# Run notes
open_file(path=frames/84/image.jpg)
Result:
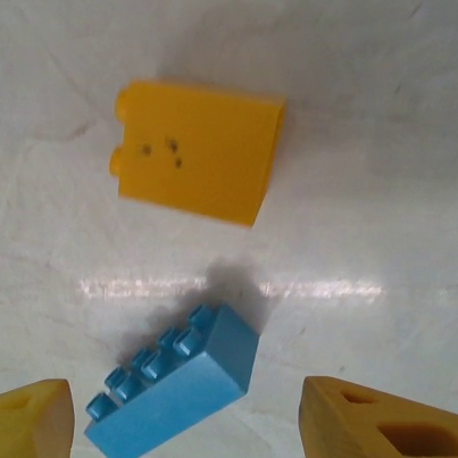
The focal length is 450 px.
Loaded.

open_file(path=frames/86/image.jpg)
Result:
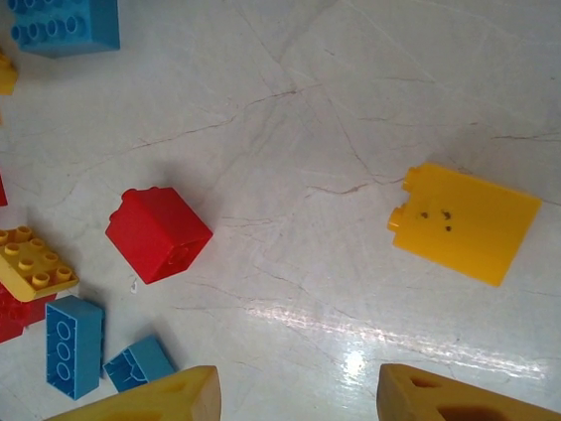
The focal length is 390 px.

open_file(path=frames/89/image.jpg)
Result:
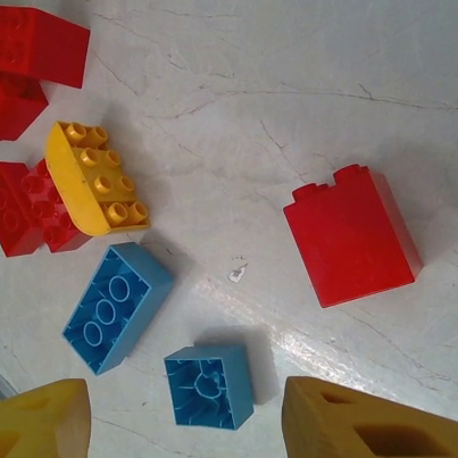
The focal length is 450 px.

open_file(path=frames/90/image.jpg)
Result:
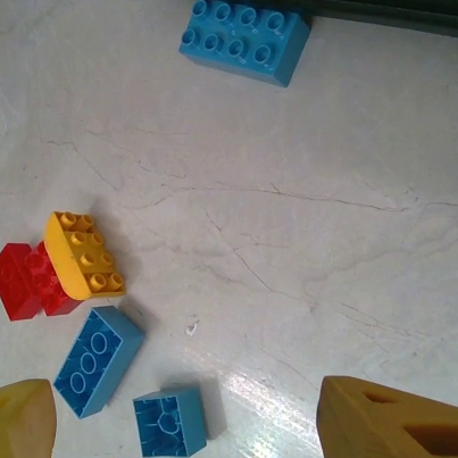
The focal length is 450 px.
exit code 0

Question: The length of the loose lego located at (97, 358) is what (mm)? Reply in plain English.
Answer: Judging from the image, the loose lego located at (97, 358) is about 68 mm long.

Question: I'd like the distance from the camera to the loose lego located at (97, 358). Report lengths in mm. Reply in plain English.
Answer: The loose lego located at (97, 358) appears at a camera distance of 273 mm.

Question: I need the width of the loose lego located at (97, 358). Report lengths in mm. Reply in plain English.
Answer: For the loose lego located at (97, 358), the width is 37 mm.

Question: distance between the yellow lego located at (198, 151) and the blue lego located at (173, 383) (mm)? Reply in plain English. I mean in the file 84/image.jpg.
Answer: The 3D distance between the yellow lego located at (198, 151) and the blue lego located at (173, 383) comes to 74 mm.

